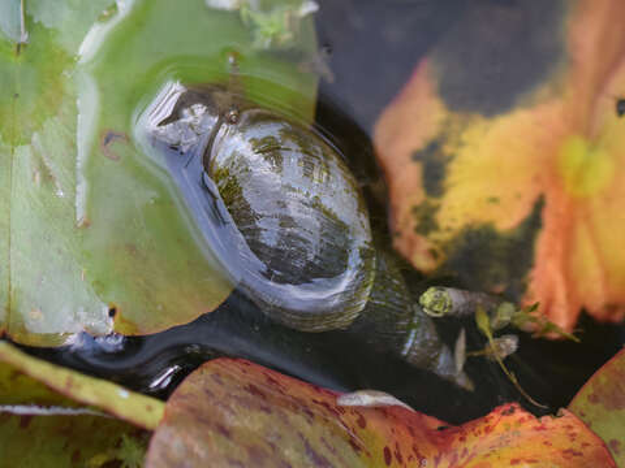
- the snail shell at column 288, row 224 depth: 85 millimetres
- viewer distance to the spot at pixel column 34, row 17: 75 millimetres
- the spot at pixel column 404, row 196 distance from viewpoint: 89 millimetres
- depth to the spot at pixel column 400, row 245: 92 millimetres
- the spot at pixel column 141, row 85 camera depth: 81 millimetres
